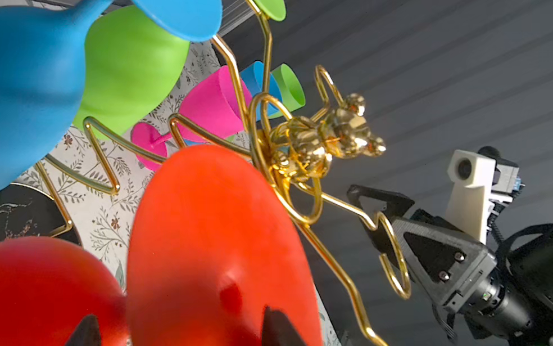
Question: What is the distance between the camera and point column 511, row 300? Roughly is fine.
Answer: 48 cm

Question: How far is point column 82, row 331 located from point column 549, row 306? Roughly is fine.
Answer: 49 cm

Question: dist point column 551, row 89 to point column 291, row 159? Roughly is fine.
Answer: 73 cm

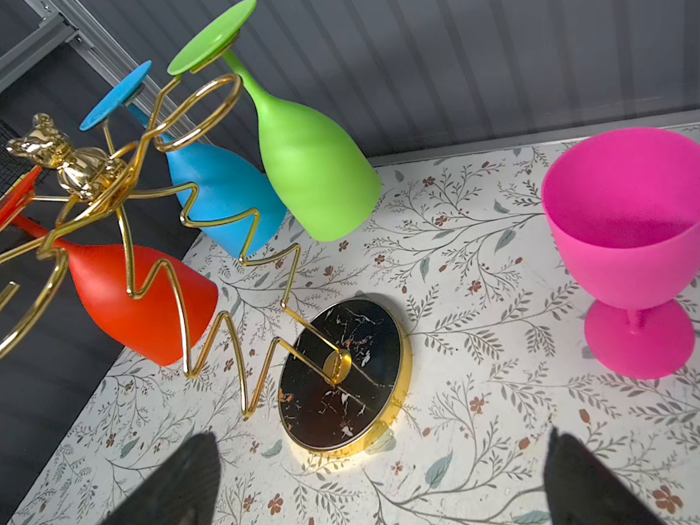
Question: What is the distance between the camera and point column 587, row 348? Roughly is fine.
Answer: 33 cm

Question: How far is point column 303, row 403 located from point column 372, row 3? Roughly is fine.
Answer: 43 cm

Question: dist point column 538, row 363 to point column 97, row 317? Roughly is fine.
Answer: 35 cm

